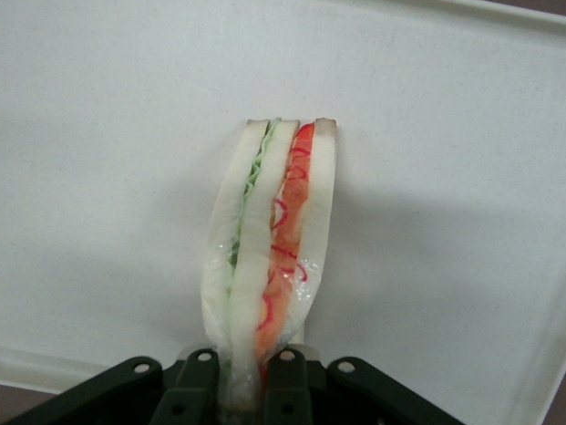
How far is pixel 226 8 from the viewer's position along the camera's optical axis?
179 millimetres

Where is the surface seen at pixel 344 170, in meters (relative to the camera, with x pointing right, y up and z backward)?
(0.034, 0.023, -0.197)

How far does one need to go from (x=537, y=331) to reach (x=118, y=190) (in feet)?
0.87

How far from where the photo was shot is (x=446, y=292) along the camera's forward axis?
8.31 inches

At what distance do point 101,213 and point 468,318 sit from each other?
0.23 metres

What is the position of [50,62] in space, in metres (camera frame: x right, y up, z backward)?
(-0.124, 0.080, -0.188)

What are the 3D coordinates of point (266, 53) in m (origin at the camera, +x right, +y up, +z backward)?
(-0.009, 0.083, -0.184)

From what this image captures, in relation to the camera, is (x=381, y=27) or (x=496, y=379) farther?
(x=496, y=379)

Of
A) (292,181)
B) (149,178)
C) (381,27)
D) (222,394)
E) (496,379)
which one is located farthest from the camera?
(496,379)

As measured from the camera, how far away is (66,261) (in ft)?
0.71

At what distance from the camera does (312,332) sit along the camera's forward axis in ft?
0.73

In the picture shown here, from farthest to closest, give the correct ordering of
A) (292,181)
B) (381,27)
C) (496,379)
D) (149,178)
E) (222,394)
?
(496,379) > (149,178) > (381,27) > (292,181) > (222,394)

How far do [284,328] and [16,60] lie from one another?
0.20 metres

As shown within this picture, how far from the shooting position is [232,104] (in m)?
0.19

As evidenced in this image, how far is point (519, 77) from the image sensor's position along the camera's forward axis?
18.1 centimetres

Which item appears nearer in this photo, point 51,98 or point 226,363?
point 226,363

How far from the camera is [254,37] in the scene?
0.598 ft

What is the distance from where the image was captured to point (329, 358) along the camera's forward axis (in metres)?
0.23

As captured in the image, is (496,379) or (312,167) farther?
(496,379)

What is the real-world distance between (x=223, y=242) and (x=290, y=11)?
0.404 feet

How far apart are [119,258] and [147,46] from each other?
12.2 cm

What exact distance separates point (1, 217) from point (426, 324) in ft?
0.87

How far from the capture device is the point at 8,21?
184 mm
